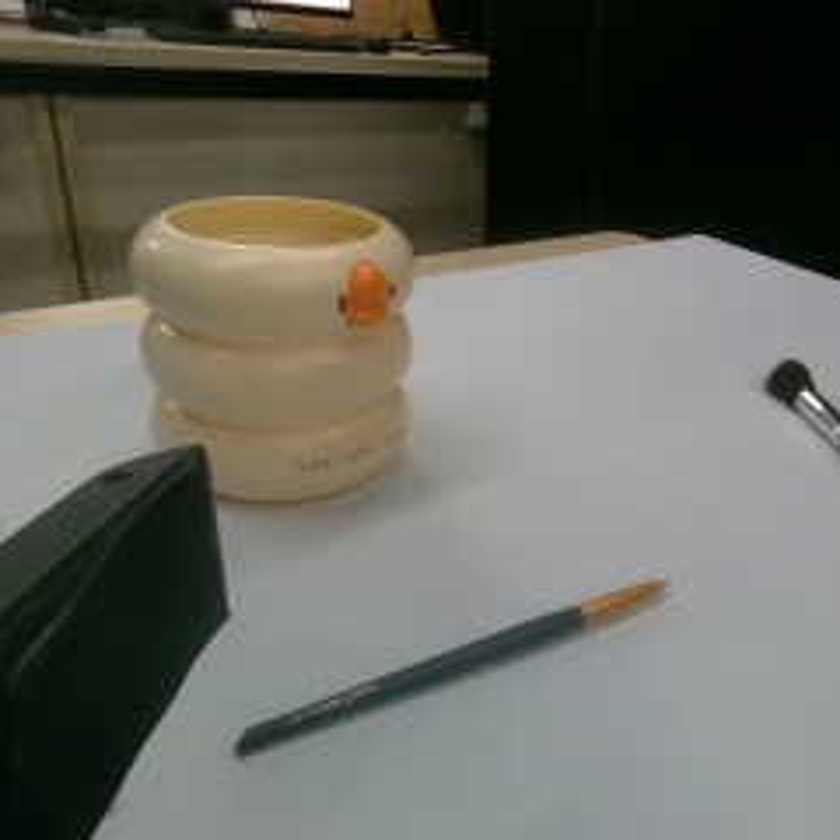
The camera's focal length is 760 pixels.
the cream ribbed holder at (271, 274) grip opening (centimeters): 10
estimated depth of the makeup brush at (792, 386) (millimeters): 415
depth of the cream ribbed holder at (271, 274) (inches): 10
